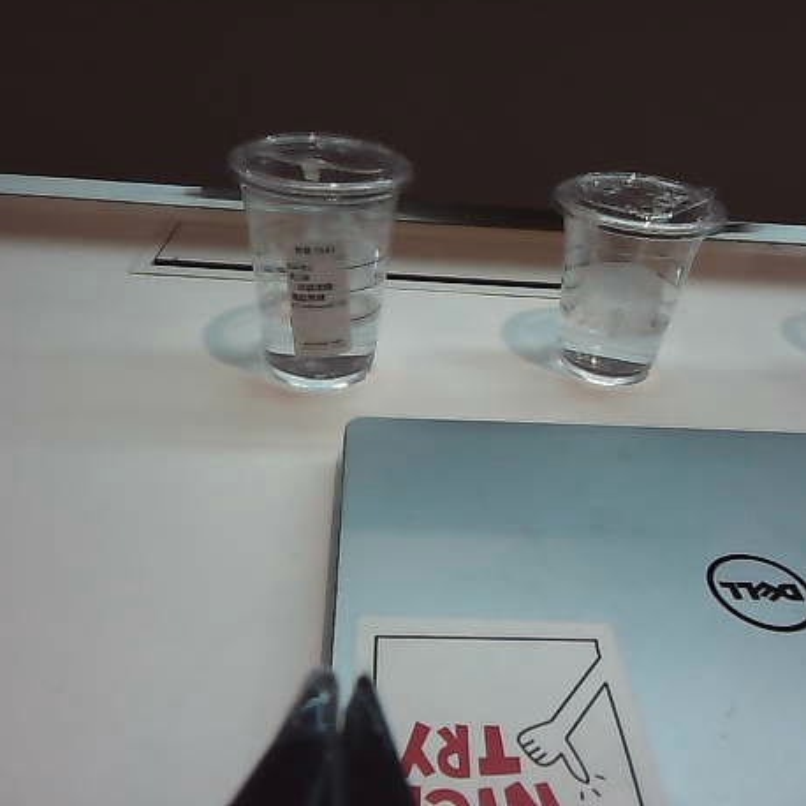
Q1. How far would the fingers have to move in a straight line to touch the laptop in cm?
A1. 26.7

